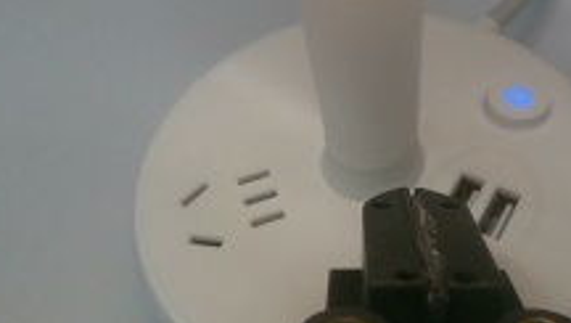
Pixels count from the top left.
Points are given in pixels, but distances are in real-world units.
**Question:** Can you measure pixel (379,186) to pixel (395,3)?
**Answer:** 4.6 centimeters

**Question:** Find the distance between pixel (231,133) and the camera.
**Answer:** 14.9 centimeters

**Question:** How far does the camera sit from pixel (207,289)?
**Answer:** 12.2 centimeters

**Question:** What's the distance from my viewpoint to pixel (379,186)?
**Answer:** 12.7 centimeters

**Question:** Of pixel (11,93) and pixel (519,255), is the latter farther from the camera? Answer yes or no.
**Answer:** no

